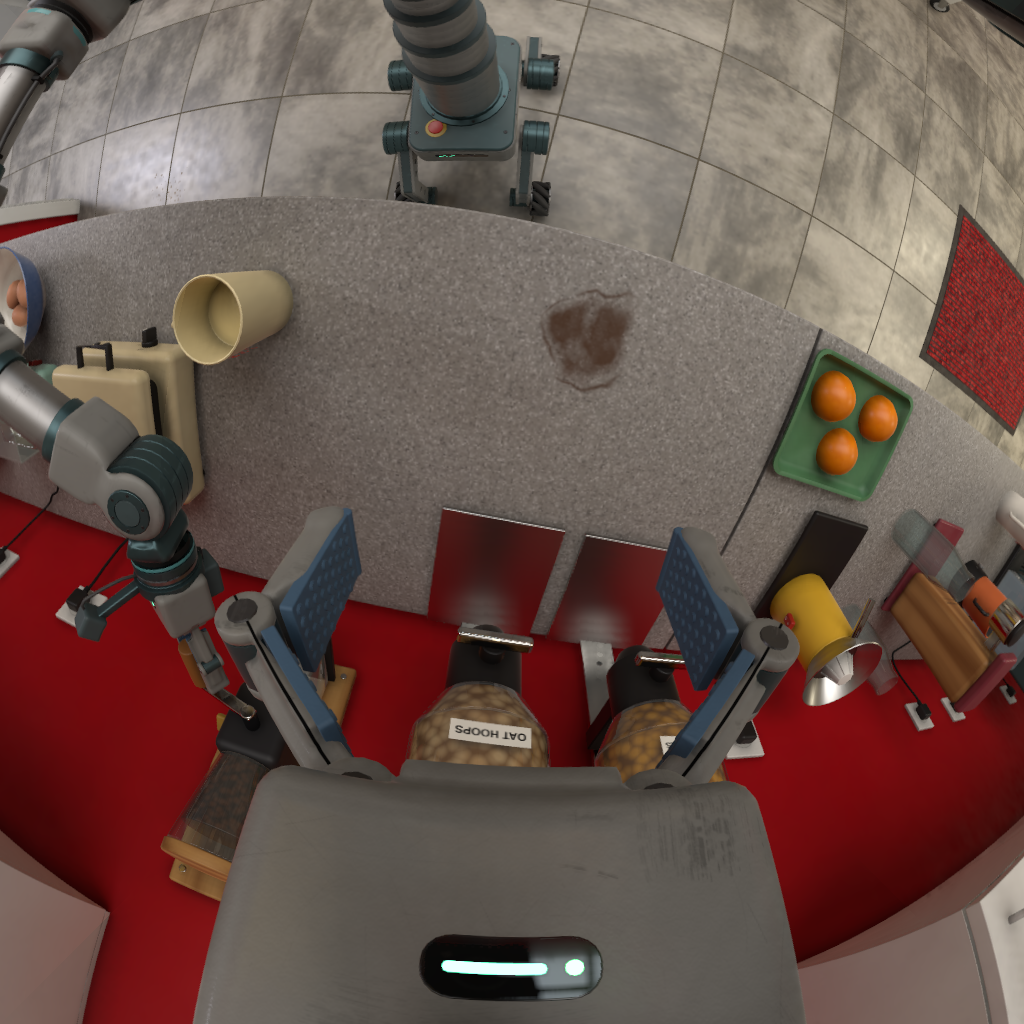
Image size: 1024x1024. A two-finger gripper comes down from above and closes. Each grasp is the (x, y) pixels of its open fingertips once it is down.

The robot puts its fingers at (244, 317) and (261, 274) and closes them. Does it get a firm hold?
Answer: No

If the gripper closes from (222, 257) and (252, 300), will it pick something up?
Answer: No

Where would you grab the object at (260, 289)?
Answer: [[235, 304], [252, 263]]

